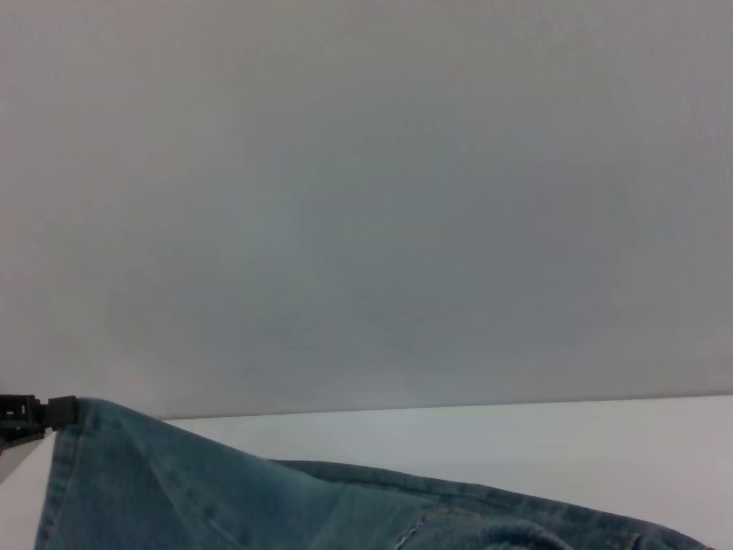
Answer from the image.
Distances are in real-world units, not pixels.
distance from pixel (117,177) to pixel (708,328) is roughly 38 cm
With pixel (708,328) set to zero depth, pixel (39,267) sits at 22 cm.
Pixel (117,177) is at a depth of 47 cm.
